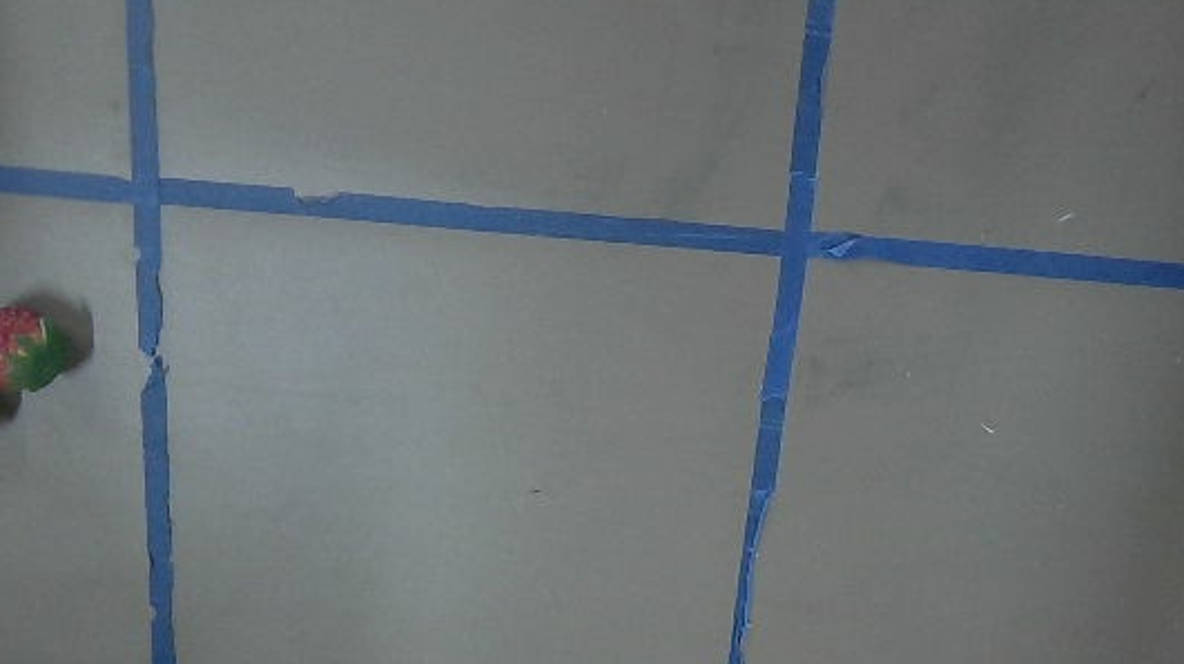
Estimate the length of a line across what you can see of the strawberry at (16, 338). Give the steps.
Actual size ≈ 3.0 cm
Edges: (16, 308), (16, 388)
Size in the image = 388 − 308 = 80 px
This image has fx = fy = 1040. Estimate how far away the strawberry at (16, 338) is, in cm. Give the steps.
Distance from the camera = focal length × actual size / size in the image = 1040 × 3.0 / 80 = 39.0 cm
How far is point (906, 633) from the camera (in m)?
0.443
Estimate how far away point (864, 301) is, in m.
0.402
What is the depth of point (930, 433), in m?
0.418
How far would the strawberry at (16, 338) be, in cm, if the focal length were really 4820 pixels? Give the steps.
Distance from the camera = focal length × actual size / size in the image = 4820 × 3.0 / 80 = 180.8 cm
